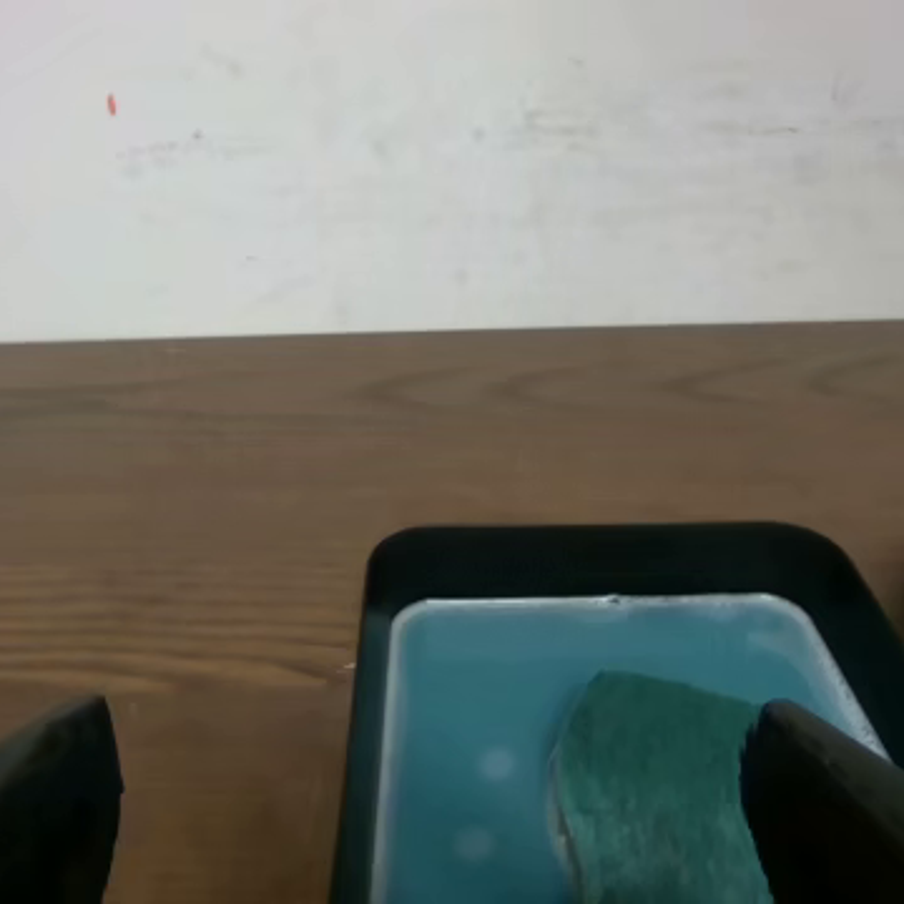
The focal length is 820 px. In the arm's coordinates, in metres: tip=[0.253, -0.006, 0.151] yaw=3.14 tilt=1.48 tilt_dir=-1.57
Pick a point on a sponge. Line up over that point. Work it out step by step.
Sponge: pixel (659, 782)
Spot straight below the gripper: below the picture
Offset right in the picture ≈ 0.068 m
Offset up in the picture ≈ 0.097 m
Picture right, in the arm's axes = (cos(yaw), sin(yaw)) = (cos(3.14), sin(3.14)) = (-1.000, 0.002)
Picture up, in the arm's axes = (-sin(yaw), cos(yaw)) = (-0.002, -1.000)
Move = offset right * picture right + offset up * picture up = 0.068 * (-1.000, 0.002) + 0.097 * (-0.002, -1.000) = (-0.068, -0.097) m
Goal = tip + move = (0.253, -0.006) + (-0.068, -0.097) = (0.185, -0.103) m
Distance to move = sqrt((-0.068)^2 + (-0.097)^2) = 0.118 m
Lined up before the move (within 0.02 m)? 0.118 >= 0.02, so no
